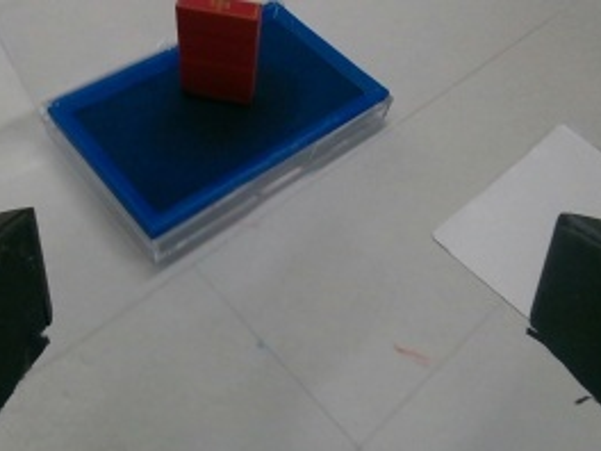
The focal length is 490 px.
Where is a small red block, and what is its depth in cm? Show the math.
Location: (221, 46)
Edge pixels: (180, 52), (258, 52)
Apparent size = 258 - 180 = 78 px
Physical size: about 3.2 cm
Depth = focal length * physical size / apparent size = 490 * 3.2 / 78 = 20.1 cm
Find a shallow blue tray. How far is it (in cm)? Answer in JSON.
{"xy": [151, 171], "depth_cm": 20.0}
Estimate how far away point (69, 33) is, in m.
0.258
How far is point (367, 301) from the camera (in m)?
0.195
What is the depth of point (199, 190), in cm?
19.8
